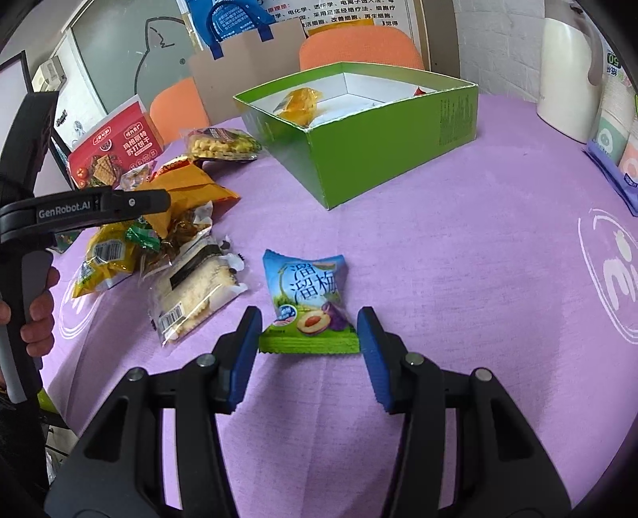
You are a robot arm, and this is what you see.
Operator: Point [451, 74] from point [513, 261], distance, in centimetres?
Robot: About 100.0 centimetres apart.
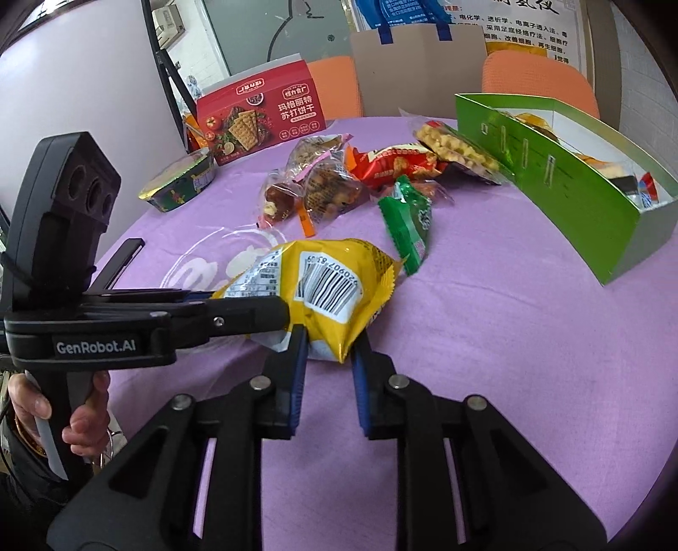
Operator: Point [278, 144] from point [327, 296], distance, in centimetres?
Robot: About 39.8 centimetres apart.
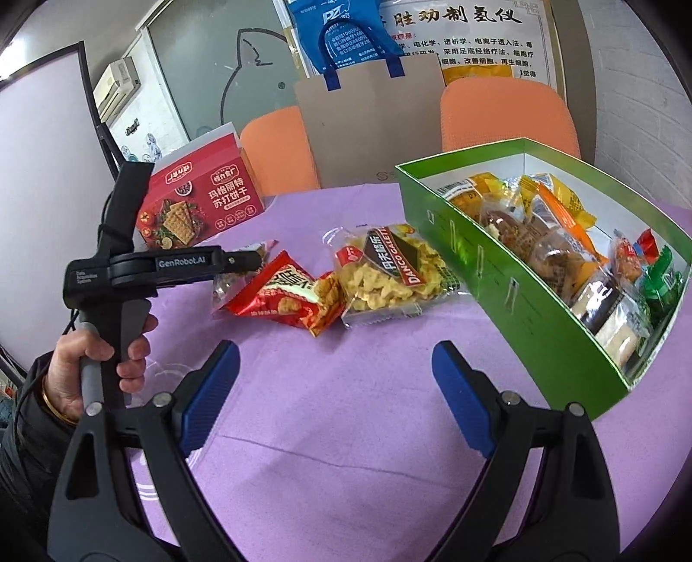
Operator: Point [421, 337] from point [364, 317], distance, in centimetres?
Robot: About 4.2 centimetres apart.
